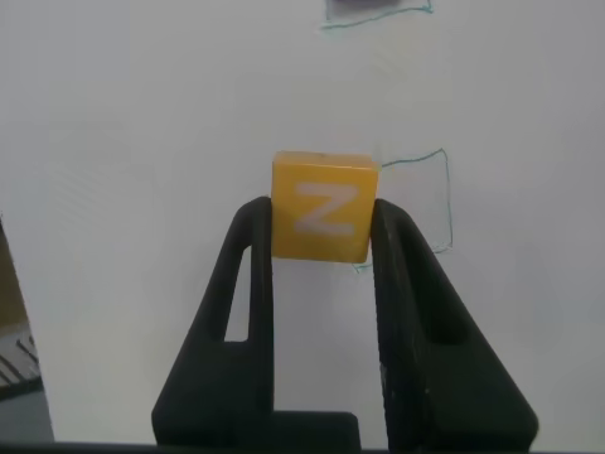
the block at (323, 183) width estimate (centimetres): 3
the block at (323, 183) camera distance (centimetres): 12
